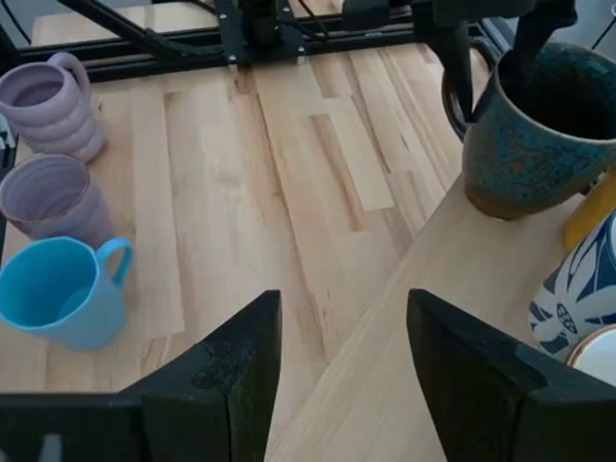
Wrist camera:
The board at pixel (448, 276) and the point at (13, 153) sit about 0.570m from each other.
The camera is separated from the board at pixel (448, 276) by 0.323m.
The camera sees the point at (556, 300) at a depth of 0.266m.
